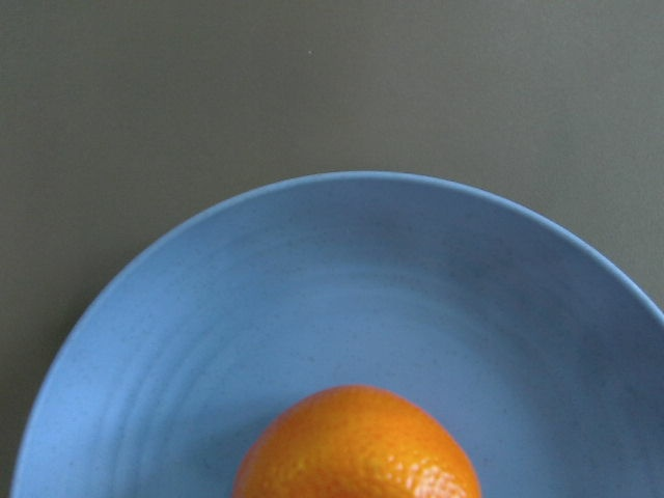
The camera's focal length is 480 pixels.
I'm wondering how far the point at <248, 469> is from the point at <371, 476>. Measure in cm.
4.0 centimeters

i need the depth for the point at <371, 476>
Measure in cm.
12.7 centimeters

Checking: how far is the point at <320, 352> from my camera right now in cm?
18.1 centimeters

